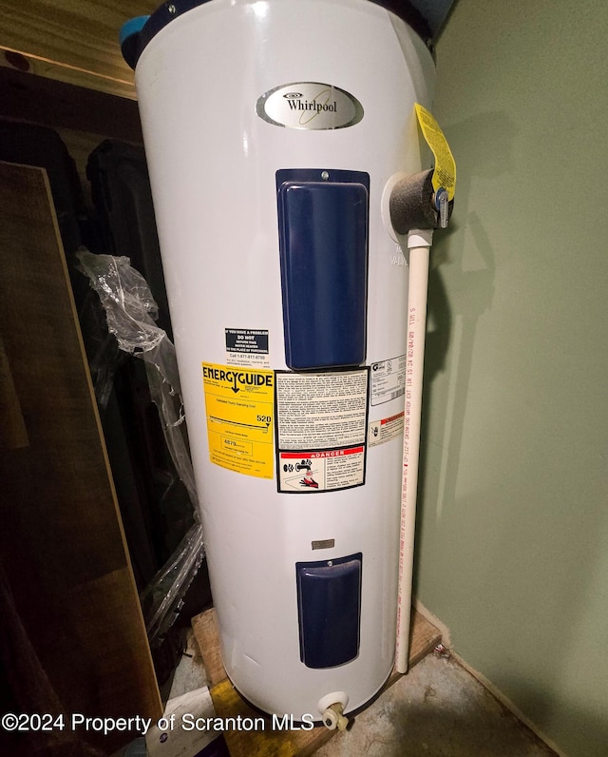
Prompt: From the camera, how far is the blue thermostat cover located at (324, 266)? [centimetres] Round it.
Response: 67 cm.

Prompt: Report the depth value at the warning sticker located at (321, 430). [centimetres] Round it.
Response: 75 cm.

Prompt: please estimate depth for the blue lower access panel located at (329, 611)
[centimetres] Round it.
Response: 85 cm.

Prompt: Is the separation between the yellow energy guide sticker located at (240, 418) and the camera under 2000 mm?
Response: Yep.

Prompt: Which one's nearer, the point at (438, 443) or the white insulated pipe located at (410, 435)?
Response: The white insulated pipe located at (410, 435).

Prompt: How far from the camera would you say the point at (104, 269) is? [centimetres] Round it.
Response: 96 cm.

